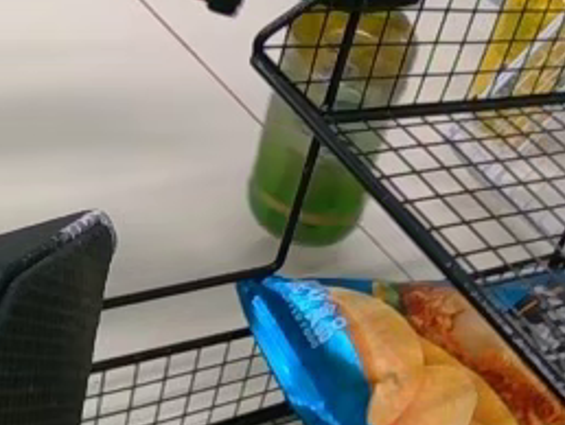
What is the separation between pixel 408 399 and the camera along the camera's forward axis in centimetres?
29.2

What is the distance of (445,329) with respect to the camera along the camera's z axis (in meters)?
0.32

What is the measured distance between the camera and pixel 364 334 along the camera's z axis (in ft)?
1.00

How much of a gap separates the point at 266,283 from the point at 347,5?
0.11m

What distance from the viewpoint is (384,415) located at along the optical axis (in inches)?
11.46

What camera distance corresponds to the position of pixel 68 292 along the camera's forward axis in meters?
0.09

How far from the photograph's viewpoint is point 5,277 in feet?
0.25

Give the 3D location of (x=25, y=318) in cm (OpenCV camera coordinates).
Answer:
(-2.2, 0.9, 7.7)

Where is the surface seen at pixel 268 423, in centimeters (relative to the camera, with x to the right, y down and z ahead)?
(-0.6, 9.7, 40.3)

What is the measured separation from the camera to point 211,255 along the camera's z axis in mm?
472

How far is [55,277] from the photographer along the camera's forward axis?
3.35 inches

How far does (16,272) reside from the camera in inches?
3.06

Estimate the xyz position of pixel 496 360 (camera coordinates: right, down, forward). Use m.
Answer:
(0.078, 0.054, 0.311)

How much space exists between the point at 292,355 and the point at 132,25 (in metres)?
0.42
